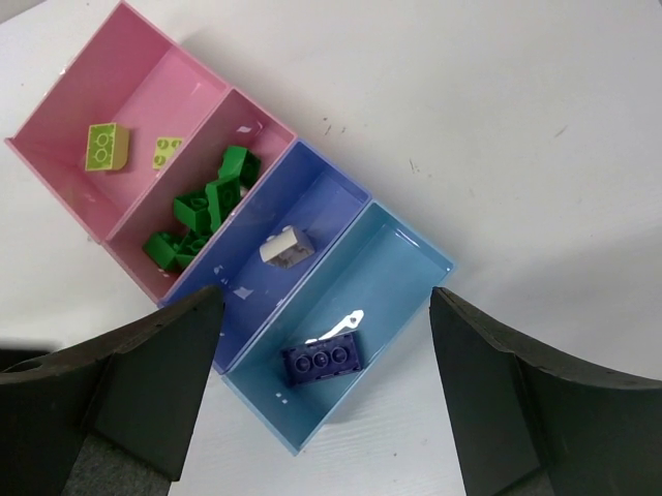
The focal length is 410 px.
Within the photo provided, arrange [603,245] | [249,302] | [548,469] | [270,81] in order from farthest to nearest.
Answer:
[270,81] > [249,302] > [603,245] > [548,469]

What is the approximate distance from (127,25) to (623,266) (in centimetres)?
47.2

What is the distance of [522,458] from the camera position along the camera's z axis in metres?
0.073

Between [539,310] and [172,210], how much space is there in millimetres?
318

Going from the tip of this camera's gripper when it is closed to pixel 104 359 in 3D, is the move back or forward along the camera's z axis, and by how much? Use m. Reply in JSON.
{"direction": "back", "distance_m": 0.068}

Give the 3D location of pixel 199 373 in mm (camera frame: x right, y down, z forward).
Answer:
(-44, 40, 126)

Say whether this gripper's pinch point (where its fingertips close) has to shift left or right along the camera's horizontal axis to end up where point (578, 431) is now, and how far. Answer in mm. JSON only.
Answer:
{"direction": "right", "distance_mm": 39}

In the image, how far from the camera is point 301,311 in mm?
327

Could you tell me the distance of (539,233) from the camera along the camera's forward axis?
12.73 inches

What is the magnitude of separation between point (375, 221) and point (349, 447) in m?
0.186

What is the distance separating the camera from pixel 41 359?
0.082 metres

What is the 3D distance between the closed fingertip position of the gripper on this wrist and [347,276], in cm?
19.8

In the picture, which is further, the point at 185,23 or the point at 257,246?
the point at 185,23

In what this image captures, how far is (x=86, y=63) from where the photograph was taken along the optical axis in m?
0.368

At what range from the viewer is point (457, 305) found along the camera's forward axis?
120 millimetres

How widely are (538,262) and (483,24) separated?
0.711 feet

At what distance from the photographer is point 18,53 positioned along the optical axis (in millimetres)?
473

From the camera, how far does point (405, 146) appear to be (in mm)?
357

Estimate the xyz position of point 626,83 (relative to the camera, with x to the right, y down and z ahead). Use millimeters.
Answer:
(233, -132, 326)

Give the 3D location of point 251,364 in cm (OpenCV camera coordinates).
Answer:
(-6.8, 9.2, 31.2)

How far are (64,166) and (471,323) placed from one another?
43.8cm

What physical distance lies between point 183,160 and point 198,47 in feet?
0.543

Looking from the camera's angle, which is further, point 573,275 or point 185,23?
point 185,23

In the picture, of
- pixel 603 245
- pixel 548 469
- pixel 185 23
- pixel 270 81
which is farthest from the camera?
pixel 185 23

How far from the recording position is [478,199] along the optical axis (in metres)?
0.337

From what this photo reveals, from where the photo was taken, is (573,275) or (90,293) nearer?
(573,275)

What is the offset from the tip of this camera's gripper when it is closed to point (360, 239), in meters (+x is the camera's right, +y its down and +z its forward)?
(0.022, -0.024, 0.172)
